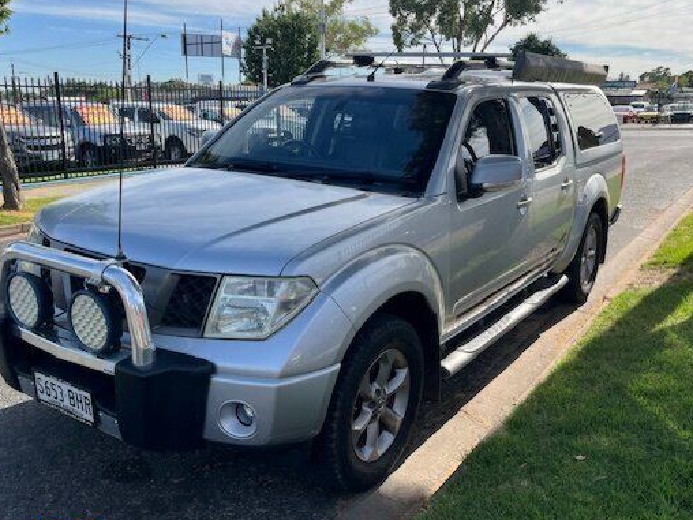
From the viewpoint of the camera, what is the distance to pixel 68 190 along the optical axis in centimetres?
1377

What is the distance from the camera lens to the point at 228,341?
2672mm

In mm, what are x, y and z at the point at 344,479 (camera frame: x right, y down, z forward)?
(-10, 951, 3066)

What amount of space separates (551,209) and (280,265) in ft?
9.63

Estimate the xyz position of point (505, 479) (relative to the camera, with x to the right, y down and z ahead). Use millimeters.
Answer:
(695, 961, 3114)

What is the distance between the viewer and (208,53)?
74.1 meters

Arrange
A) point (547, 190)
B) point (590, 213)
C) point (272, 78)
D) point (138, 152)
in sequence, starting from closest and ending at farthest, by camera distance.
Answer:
1. point (547, 190)
2. point (590, 213)
3. point (138, 152)
4. point (272, 78)

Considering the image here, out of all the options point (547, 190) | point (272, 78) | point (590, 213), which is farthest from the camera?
point (272, 78)

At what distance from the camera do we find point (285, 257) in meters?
2.71

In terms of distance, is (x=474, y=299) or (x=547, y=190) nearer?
(x=474, y=299)

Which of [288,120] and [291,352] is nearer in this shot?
[291,352]

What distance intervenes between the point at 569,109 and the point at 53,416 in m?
4.38

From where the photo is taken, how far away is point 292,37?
49025 mm

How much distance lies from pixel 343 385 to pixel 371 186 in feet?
3.95

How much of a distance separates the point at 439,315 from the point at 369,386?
2.03ft

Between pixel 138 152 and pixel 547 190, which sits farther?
pixel 138 152

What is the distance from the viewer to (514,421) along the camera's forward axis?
3641mm

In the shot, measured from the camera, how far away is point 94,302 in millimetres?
2712

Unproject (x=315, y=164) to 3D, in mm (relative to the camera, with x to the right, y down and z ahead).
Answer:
(-175, -542, 3975)

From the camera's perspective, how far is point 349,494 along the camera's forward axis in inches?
127

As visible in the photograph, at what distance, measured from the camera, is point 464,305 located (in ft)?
12.9

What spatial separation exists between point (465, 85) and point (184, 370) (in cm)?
248

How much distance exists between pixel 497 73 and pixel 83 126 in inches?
534
